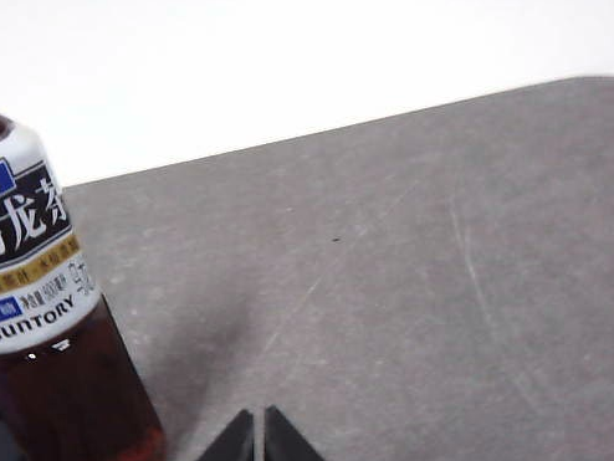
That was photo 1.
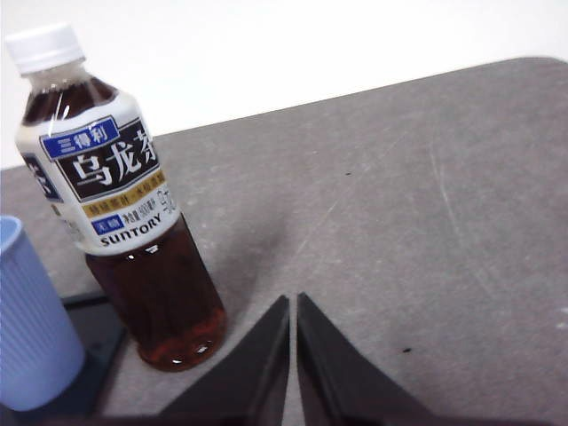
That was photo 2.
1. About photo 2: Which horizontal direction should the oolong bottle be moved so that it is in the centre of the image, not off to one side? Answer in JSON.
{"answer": "right"}
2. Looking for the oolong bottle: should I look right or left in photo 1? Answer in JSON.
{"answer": "left"}
